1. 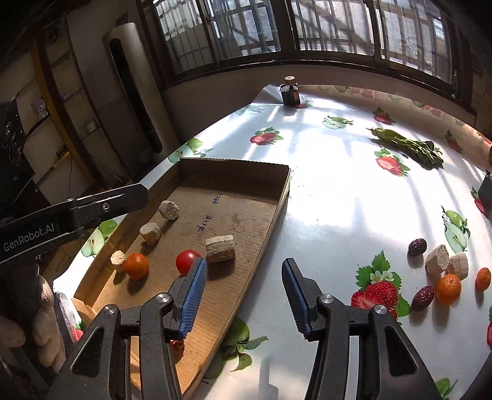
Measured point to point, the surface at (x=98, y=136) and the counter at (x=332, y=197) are 78.8 in apart.
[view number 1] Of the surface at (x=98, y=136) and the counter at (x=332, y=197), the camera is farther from the surface at (x=98, y=136).
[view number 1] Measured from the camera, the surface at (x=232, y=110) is 55.6 in away.
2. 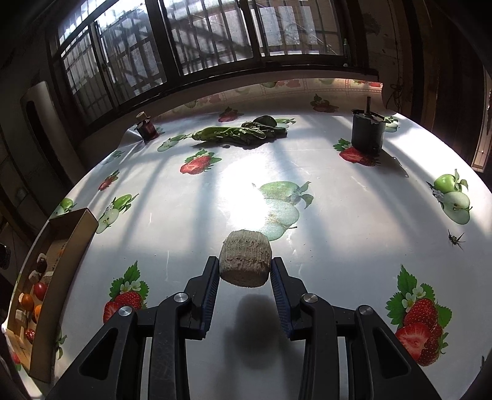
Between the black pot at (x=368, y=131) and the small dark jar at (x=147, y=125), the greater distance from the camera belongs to the small dark jar.
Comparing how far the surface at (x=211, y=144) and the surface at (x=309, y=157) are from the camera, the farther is the surface at (x=211, y=144).
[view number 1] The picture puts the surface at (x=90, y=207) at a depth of 3.2 in.
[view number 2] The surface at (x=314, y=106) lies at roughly 16.9 in from the camera.
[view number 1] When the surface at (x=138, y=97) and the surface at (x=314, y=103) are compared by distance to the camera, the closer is the surface at (x=314, y=103).
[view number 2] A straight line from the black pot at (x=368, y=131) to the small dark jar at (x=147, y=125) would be 24.1 in long.
